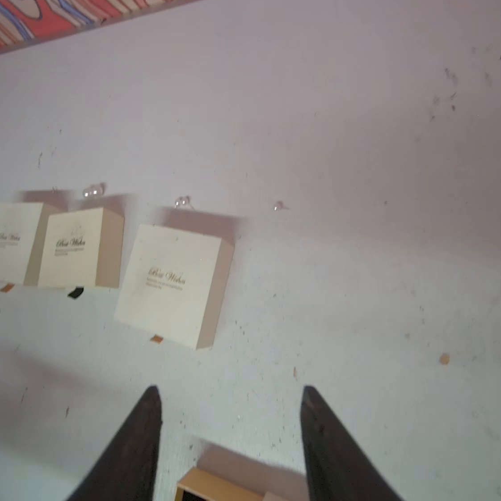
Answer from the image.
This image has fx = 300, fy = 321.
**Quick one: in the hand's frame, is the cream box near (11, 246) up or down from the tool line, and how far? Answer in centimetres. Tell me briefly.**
Shift 8.6 centimeters down.

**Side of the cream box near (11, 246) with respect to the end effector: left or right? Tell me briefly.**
From what I can see, left.

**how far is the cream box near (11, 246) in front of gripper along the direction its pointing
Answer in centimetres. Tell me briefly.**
24.8 centimeters.

